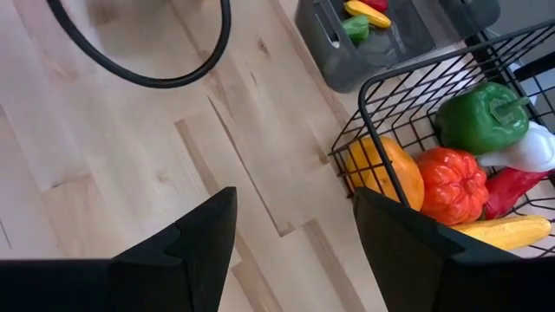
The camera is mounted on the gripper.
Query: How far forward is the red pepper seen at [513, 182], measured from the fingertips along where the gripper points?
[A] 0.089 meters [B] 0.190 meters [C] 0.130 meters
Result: B
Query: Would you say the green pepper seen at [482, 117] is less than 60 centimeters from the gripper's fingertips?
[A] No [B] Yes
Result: B
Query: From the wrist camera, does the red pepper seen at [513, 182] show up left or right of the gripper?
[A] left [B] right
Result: B
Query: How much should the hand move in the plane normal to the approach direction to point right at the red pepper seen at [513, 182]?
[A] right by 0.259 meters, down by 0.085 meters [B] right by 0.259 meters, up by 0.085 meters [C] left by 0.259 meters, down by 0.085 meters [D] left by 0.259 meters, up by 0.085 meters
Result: A
